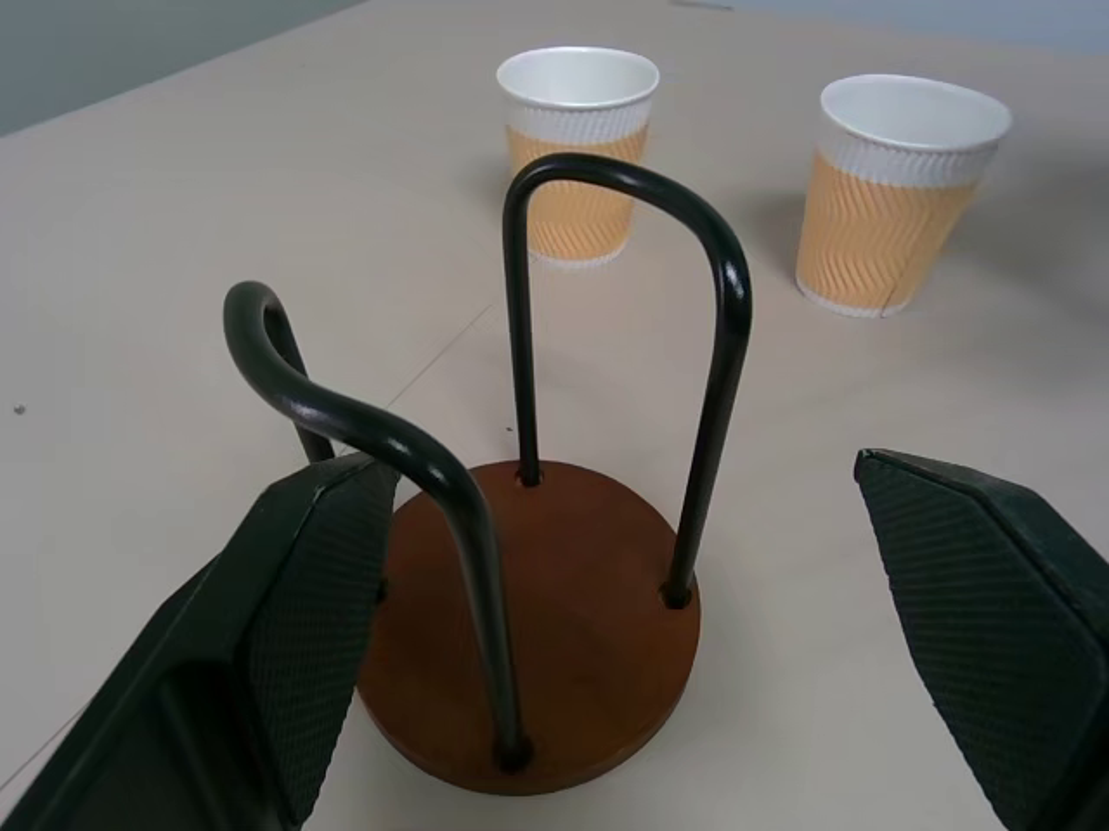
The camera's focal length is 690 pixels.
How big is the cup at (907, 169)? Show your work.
Actual span ≈ 10.0 cm
Edges: (886, 315), (921, 79)
Span in the image = √((921 − 886)² + (315 − 79)²) = 239 px
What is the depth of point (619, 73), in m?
0.317
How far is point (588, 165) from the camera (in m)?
0.133
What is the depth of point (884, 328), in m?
0.304
